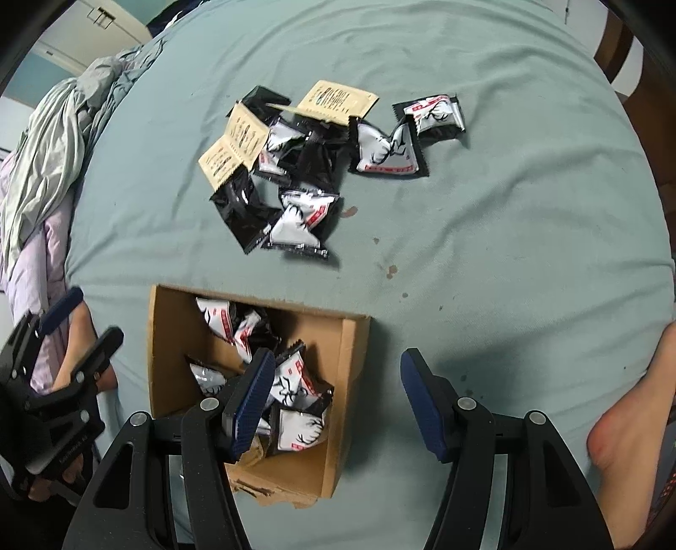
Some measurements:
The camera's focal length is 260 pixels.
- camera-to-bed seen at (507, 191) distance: 17.9 centimetres
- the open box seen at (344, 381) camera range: 14.2 centimetres
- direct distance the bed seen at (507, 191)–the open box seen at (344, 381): 19.6 centimetres
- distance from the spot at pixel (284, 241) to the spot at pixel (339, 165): 8.3 centimetres
